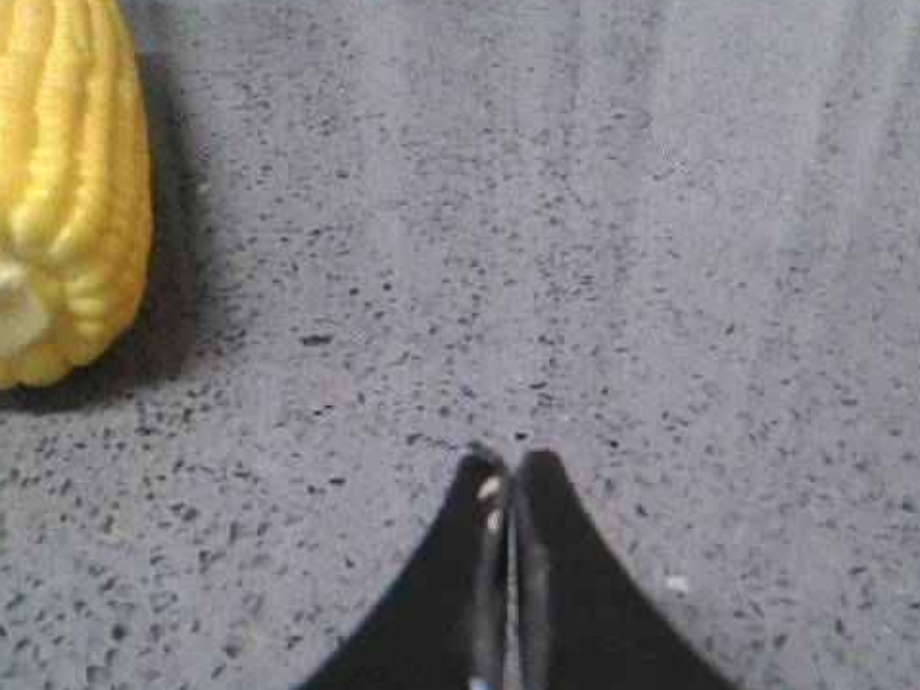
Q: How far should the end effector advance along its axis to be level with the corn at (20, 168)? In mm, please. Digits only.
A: 64
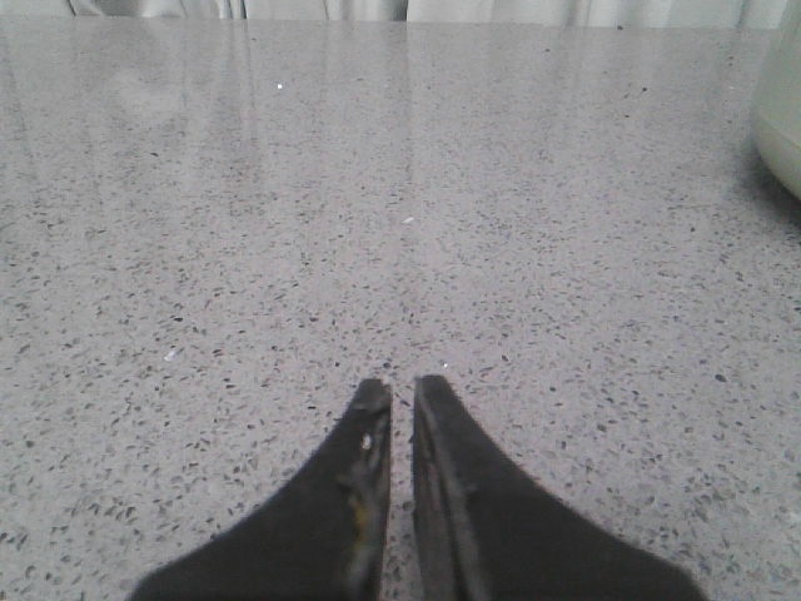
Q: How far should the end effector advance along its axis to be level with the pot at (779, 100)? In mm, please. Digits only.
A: 173
